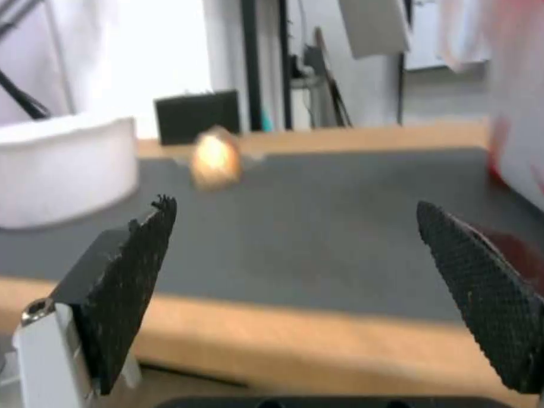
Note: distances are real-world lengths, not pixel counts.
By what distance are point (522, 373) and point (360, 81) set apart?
305.4cm

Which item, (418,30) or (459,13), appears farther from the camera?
(418,30)

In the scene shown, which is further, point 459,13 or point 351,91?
point 351,91

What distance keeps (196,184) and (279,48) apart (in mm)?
1220

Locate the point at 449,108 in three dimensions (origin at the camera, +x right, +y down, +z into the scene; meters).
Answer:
(1.661, -0.672, 2.699)

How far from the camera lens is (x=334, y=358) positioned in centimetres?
19.6

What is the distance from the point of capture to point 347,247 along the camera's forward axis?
290mm

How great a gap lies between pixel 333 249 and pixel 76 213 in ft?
1.131

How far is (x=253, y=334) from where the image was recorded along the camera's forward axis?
0.702 feet

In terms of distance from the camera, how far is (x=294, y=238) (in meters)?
0.315

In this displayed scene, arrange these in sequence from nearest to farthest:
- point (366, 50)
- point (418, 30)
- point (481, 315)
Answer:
point (481, 315) < point (366, 50) < point (418, 30)

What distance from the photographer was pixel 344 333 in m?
0.208

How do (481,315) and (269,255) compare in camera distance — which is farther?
(269,255)

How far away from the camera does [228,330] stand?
0.217 m

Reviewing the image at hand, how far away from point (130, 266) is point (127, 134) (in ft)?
1.304

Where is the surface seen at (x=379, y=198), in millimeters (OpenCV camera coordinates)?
(140, -5, 376)

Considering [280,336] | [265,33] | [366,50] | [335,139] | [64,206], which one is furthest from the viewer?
[366,50]

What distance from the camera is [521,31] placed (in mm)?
221

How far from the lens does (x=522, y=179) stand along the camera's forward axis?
263 mm

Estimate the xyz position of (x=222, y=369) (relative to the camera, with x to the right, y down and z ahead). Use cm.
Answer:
(-3.7, 9.4, 22.0)

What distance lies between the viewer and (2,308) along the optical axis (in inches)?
10.72

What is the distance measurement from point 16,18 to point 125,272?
108.9 cm

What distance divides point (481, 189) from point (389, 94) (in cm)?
271.9
